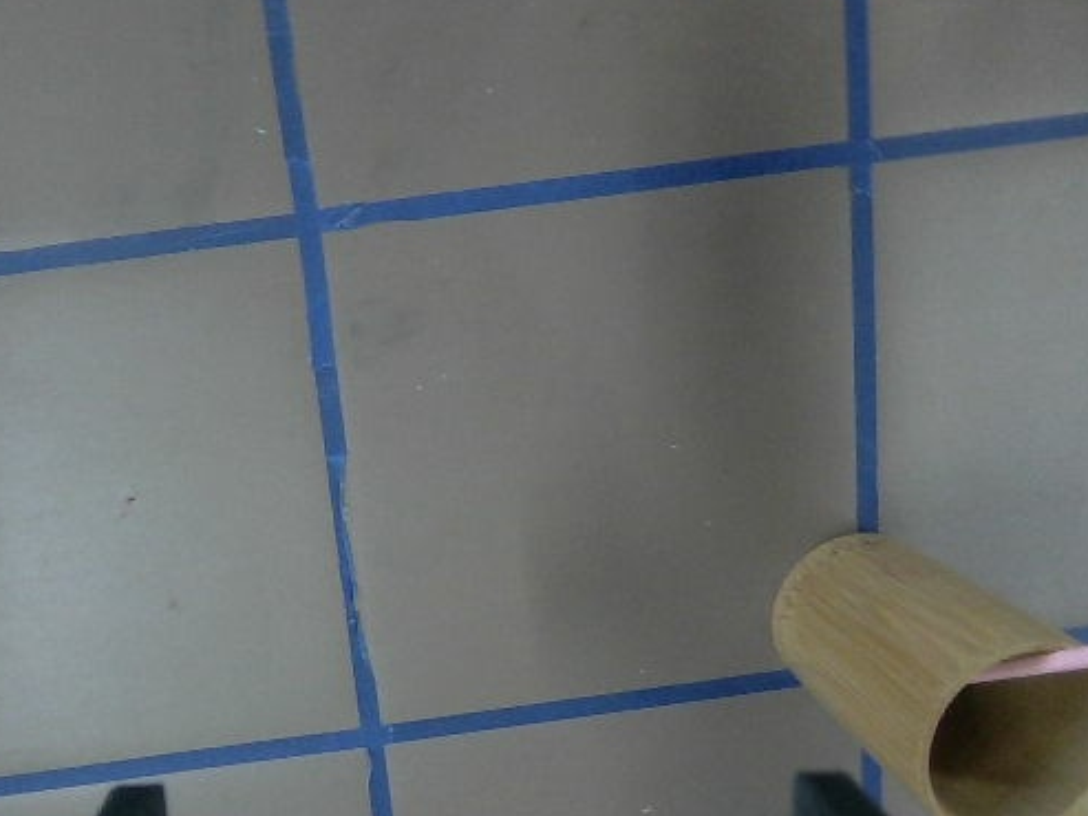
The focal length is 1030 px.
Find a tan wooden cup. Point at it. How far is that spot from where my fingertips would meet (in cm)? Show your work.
Where the fingertips would meet: at (472, 799), depth ≈ 16.0 cm
Tan wooden cup: at (886, 634), depth ≈ 39.7 cm
Ahead = object depth − fingertip depth = 39.7 − 16.0 = 23.7 cm
Right of the fingertips ≈ 17.7 cm
Down from the fingertips ≈ 2.1 cm
Straight-line distance = √(ahead² + right² + down²) = √(23.7² + 17.7² + 2.1²) = 29.7 cm
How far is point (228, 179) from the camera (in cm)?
43.1
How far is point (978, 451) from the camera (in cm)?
46.9
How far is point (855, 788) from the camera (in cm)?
13.8
